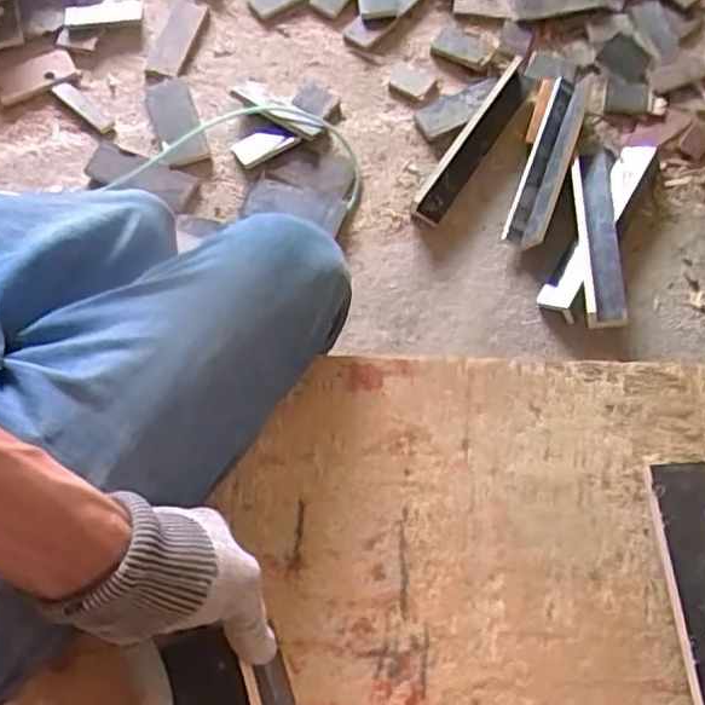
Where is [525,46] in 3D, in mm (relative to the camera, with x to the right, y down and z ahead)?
(363, -642, 1519)

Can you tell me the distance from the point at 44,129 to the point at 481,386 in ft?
4.003

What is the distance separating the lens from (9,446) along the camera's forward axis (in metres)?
0.335

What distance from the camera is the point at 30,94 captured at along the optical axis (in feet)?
4.815

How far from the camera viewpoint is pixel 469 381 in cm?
54.3

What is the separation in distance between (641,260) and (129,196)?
98.0cm

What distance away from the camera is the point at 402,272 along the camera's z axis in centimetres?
132.0

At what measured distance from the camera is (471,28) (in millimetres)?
1537

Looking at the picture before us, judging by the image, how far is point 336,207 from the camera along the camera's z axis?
1.359 metres

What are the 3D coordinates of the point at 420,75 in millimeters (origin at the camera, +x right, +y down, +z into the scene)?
(141, -575, 1504)

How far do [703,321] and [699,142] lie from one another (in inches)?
15.48

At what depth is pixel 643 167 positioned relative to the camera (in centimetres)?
140.3

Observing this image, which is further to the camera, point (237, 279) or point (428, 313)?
point (428, 313)

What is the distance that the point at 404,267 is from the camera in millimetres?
1323

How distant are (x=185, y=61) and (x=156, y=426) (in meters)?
1.301

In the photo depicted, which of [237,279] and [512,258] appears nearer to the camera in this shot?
[237,279]

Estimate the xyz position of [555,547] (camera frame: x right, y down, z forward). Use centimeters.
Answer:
(13.9, 13.3, 49.9)

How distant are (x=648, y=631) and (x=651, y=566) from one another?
0.138 feet

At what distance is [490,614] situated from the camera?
19.00 inches

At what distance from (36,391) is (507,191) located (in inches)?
43.74

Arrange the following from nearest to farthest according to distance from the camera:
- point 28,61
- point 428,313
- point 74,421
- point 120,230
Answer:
point 74,421
point 120,230
point 428,313
point 28,61

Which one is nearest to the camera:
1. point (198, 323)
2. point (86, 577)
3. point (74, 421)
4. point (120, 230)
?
point (86, 577)

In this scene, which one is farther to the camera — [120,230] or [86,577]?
[120,230]
